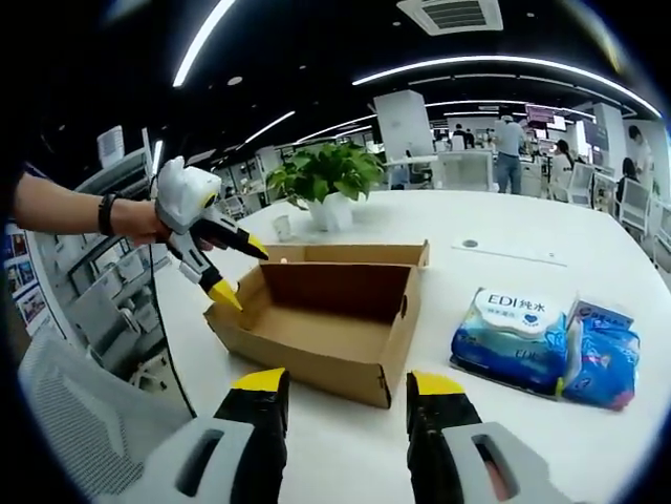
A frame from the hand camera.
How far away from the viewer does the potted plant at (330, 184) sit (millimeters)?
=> approximately 638 mm
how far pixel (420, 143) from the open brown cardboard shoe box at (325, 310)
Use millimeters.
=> approximately 5596 mm
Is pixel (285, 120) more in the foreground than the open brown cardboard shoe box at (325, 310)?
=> no
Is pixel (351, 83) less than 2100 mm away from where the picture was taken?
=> no
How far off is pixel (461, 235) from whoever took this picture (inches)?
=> approximately 20.4 in
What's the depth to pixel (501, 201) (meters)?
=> approximately 0.700 m
